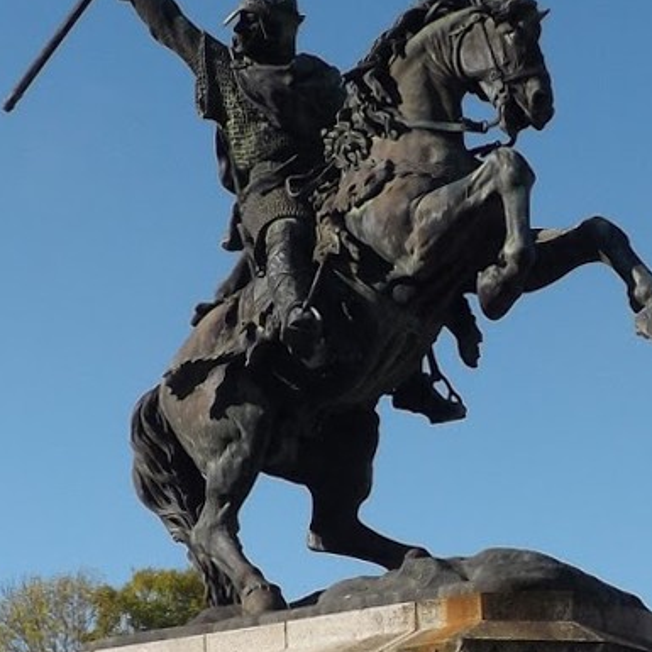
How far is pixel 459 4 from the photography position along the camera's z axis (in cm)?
1114

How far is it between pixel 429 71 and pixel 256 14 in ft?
3.58

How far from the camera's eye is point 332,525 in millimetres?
11683

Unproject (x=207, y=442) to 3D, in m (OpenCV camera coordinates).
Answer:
(-0.53, 0.52, 11.43)

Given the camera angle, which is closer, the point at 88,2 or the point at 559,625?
the point at 559,625

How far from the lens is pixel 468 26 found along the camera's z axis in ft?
36.1

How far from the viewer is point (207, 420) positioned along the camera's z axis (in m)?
11.4

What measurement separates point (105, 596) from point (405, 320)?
52481 mm

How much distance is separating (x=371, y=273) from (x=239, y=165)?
1.14 m

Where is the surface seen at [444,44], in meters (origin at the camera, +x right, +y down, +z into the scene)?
(0.51, -1.22, 11.13)

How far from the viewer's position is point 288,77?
1184cm

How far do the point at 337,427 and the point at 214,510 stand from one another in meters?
0.80

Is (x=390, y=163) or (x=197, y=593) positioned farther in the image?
(x=197, y=593)

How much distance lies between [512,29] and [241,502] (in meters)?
2.40

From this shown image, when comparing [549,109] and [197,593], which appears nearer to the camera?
[549,109]

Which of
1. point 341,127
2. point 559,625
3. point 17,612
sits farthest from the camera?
point 17,612

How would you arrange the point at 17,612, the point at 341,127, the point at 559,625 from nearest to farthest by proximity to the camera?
the point at 559,625
the point at 341,127
the point at 17,612

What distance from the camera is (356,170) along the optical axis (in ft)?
37.1

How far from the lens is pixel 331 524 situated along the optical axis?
38.4 feet

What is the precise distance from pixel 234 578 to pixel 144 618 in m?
50.9

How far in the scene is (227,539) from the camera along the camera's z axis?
11.3m

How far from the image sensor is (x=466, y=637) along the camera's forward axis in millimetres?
9539

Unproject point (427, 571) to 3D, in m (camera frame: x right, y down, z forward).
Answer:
(0.41, 0.98, 10.26)
